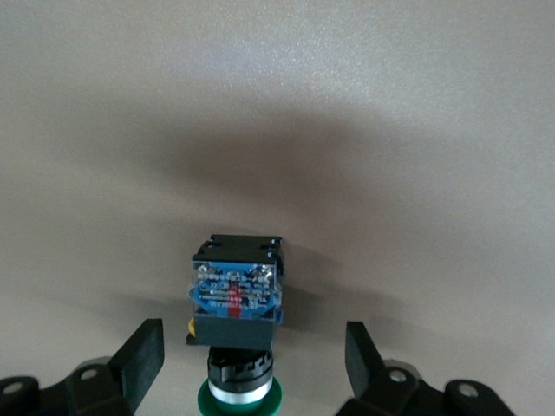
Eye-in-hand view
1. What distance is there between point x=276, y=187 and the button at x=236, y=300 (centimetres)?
about 5.0 centimetres
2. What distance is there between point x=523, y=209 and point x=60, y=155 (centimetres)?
about 20.1 centimetres
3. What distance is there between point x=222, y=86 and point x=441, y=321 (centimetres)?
about 14.5 centimetres
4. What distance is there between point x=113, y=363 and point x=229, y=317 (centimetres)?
about 4.2 centimetres
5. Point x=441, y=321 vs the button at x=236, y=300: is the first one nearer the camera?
no
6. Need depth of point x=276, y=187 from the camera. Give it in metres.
about 0.144 metres
